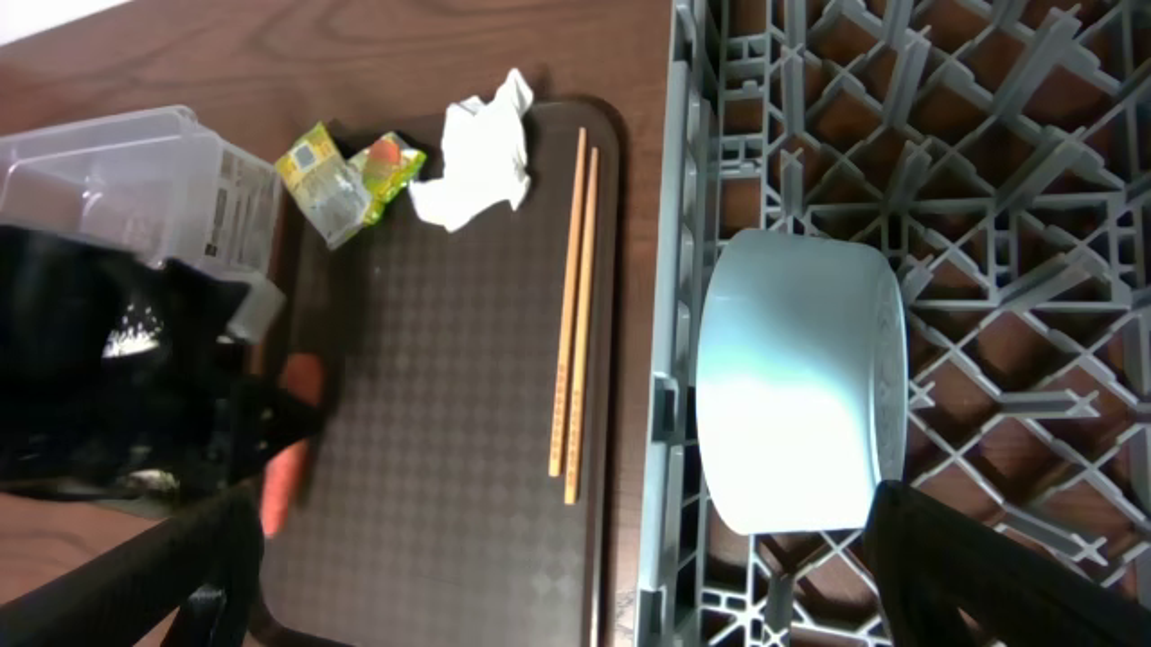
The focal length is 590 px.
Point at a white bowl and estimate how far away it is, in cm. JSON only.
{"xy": [801, 367], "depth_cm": 17.4}
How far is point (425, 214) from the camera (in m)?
0.445
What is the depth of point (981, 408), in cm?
30.0
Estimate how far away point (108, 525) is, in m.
0.538
